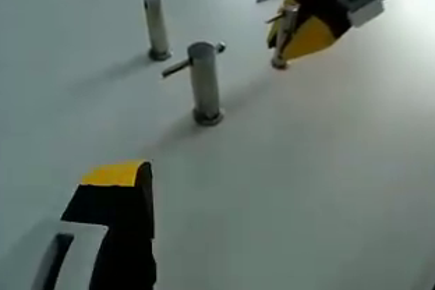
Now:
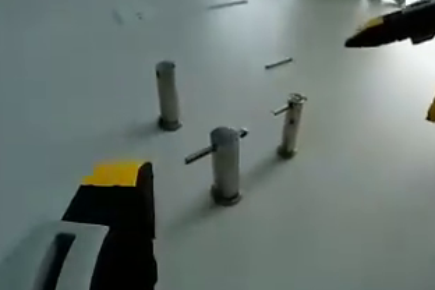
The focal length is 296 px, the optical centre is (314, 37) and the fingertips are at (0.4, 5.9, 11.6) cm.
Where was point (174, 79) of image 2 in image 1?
[161, 10]
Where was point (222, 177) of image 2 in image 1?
[202, 96]
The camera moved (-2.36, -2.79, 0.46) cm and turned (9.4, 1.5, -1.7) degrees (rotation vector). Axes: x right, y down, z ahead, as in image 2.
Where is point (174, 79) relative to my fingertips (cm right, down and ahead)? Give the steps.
In image 1: (161, 10)
Lens distortion: too large to triangulate
Depth: about 24.1 cm
Right of the camera: about -12.5 cm
Down from the camera: about 3.7 cm
From the fingertips = (right, down, depth) - fingertips = (-12.5, 3.7, 24.1) - (0.4, 5.9, 11.6) = (-12.9, -2.2, 12.5) cm
Between the fingers? no
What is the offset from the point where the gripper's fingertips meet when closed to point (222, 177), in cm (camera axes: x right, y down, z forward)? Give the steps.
In image 1: (202, 96)
Lens distortion: too large to triangulate
Depth: about 18.4 cm
Right of the camera: about -6.5 cm
Down from the camera: about 9.9 cm
From the fingertips = (right, down, depth) - fingertips = (-6.5, 9.9, 18.4) - (0.4, 5.9, 11.6) = (-6.9, 4.0, 6.8) cm
Between the fingers? no
